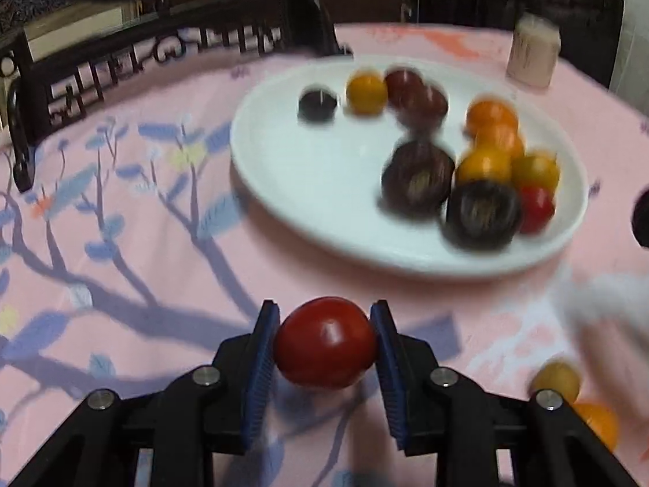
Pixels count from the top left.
The span of the red tomato near <325, 342> from edge to edge is 3.1 centimeters.
Of the two, the red tomato near <325, 342> and the cloth near <51, 292>, the one nearest the camera is the red tomato.
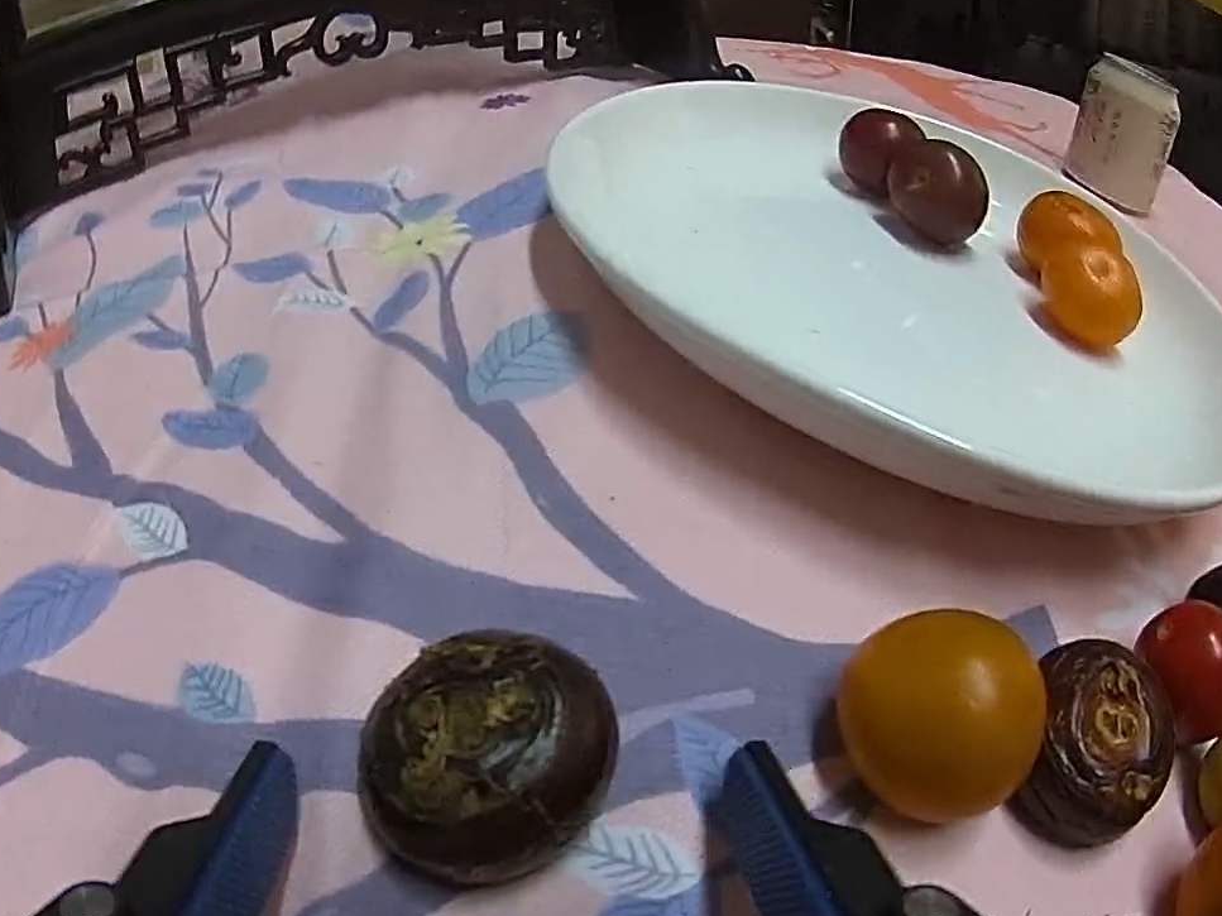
The span of the dark brown wrinkled fruit near <489, 752> from edge to edge is 3.7 centimeters.
